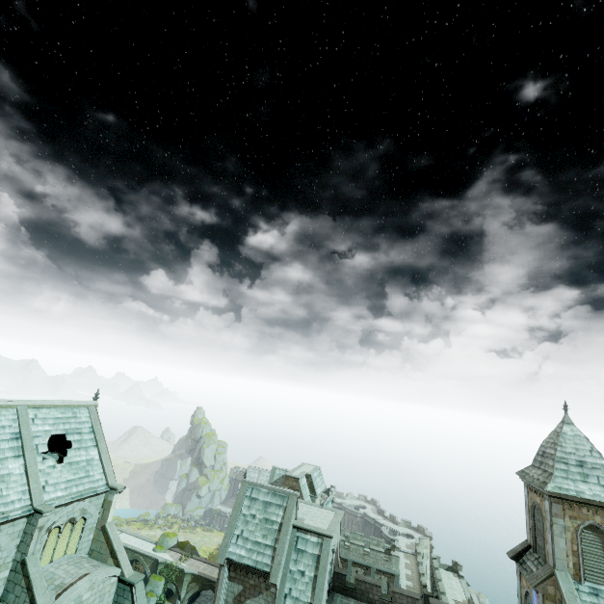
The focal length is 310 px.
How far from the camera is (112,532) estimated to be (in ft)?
78.6

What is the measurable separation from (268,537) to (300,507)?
6.06m

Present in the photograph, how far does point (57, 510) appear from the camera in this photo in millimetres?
21397

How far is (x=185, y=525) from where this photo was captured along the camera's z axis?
2873 inches

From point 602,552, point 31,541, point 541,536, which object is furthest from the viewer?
point 541,536

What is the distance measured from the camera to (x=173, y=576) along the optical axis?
49.6 m

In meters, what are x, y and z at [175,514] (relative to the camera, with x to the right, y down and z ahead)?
(-32.59, 54.91, 79.45)

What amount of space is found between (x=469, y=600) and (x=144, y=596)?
123 feet

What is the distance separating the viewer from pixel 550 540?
2212cm

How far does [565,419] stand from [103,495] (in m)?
38.0

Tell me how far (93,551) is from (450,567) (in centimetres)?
4654

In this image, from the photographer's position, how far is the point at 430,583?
6053 centimetres

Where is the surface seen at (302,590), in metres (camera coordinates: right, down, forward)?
(-0.03, 22.86, 24.59)

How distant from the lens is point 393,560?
4295cm

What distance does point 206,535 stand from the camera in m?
72.2

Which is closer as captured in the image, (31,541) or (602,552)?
(31,541)

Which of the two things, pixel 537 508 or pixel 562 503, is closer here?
pixel 562 503

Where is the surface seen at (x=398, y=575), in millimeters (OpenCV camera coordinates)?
(13034, 37212, 42242)

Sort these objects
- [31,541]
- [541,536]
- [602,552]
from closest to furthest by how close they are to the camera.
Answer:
[31,541] < [602,552] < [541,536]

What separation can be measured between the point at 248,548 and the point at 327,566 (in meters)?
6.63

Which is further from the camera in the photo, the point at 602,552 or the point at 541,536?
the point at 541,536

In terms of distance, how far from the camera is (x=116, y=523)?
6983cm

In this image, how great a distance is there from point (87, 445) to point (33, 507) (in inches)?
243
